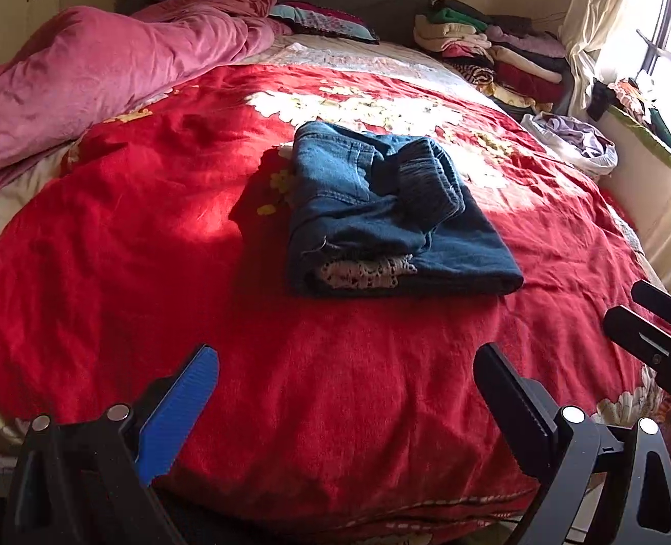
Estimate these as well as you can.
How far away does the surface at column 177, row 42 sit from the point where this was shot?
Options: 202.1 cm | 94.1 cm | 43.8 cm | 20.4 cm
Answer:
43.8 cm
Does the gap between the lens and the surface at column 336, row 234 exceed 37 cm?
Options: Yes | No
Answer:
No
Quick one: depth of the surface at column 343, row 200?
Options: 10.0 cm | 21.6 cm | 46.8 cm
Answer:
21.6 cm
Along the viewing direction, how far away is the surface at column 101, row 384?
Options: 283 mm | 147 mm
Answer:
147 mm
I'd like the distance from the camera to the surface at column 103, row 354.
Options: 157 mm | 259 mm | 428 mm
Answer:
157 mm
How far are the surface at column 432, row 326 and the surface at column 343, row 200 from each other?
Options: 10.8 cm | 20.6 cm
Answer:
10.8 cm
